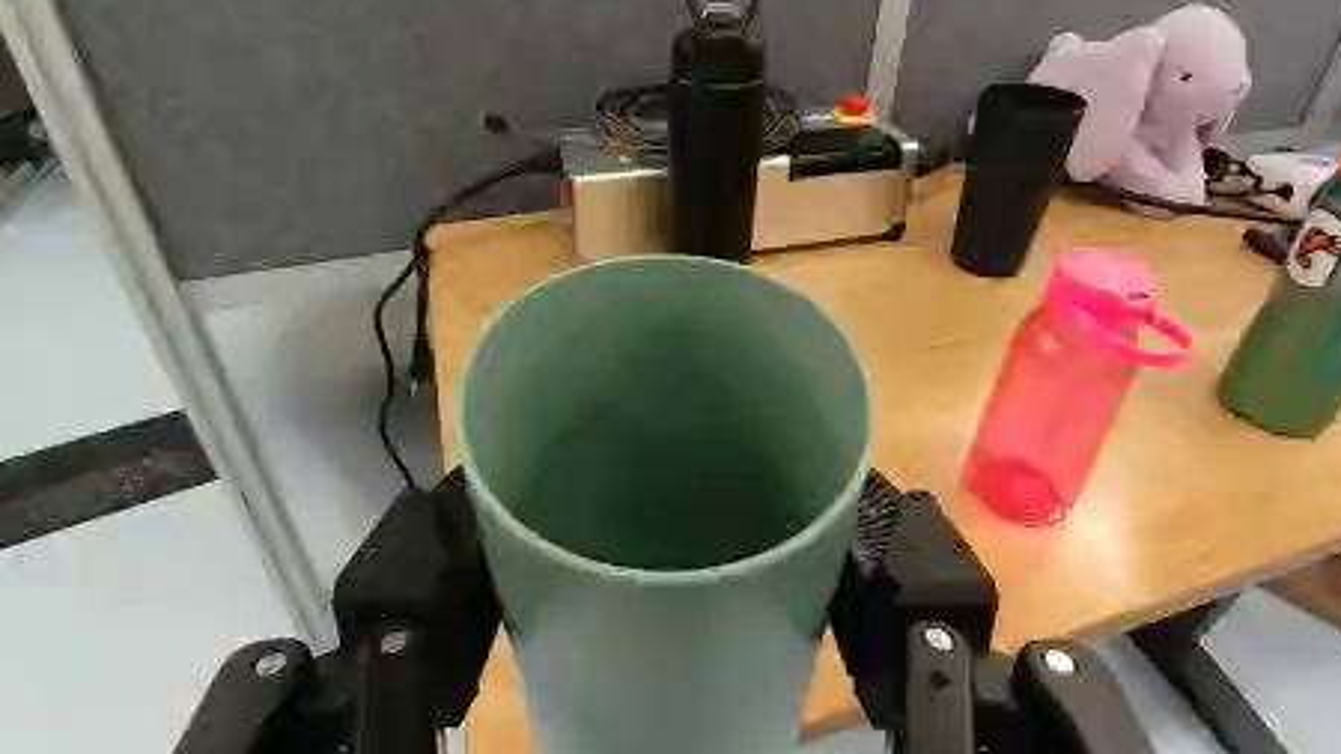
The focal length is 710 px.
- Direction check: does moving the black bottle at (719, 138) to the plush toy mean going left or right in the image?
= right
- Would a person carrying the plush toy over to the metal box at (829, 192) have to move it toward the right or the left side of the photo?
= left
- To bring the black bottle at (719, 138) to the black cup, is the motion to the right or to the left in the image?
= right
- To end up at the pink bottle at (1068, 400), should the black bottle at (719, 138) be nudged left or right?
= right
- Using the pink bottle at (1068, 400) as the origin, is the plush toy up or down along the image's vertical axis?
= up
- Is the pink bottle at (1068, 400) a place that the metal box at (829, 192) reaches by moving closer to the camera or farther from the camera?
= closer
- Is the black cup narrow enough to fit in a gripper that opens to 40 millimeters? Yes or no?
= No
